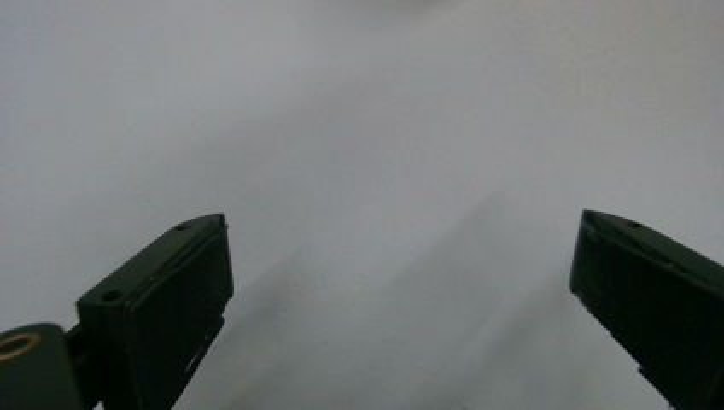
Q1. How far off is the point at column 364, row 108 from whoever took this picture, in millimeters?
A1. ~152 mm

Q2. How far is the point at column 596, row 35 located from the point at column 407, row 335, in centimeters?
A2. ~17.0 cm

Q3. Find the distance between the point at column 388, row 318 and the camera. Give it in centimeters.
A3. ~11.4 cm

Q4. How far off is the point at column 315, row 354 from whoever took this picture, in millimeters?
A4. ~109 mm

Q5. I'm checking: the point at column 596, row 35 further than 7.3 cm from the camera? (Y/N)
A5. Y

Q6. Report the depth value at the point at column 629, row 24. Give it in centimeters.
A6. ~18.1 cm

